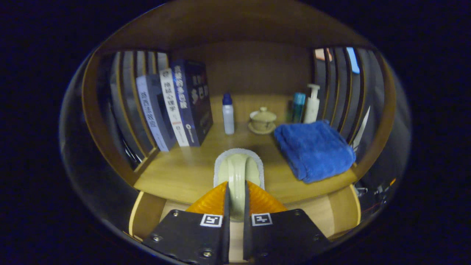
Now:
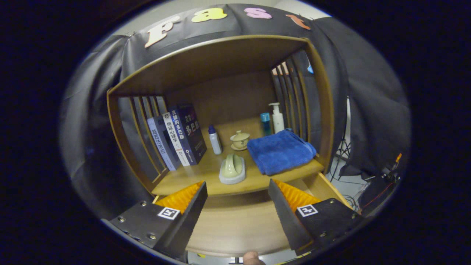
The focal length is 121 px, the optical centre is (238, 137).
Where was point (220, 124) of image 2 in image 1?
[236, 94]
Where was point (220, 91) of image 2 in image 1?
[248, 54]
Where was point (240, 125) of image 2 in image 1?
[262, 100]
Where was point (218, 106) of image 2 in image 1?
[241, 71]
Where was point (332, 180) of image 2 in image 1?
hidden
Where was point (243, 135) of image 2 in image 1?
[268, 116]
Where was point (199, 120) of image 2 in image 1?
[210, 85]
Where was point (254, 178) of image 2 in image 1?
[287, 184]
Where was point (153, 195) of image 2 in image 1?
[137, 190]
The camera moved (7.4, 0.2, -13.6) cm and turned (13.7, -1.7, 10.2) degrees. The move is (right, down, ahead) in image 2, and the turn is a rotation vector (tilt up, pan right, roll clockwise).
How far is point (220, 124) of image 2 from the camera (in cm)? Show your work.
Same point in image 1: (236, 94)
Lens distortion: too large to triangulate
Depth by eye ≈ 56.8 cm
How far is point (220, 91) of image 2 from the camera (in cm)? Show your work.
Same point in image 1: (248, 54)
Lens distortion: too large to triangulate
Depth by eye ≈ 51.6 cm
